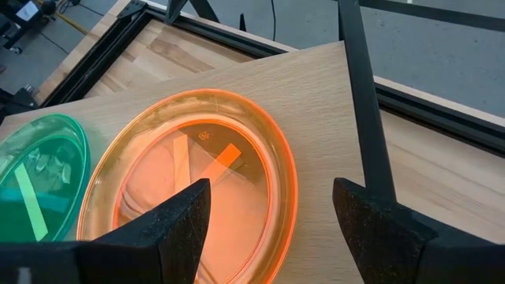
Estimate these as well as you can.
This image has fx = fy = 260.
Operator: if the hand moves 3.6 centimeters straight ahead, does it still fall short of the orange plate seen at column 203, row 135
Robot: Yep
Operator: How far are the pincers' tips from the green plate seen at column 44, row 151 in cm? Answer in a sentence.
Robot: The straight-line distance between the gripper tips and the green plate seen at column 44, row 151 is 26.0 centimeters.
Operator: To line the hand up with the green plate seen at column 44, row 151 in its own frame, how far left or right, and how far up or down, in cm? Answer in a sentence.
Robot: In the tool frame, pointing the fingers straight at the green plate seen at column 44, row 151 calls for a shift of 21.7 centimeters to the left and 4.0 centimeters down.
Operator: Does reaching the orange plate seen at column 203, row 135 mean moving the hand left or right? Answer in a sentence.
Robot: Measured against the claw, the orange plate seen at column 203, row 135 lies left.
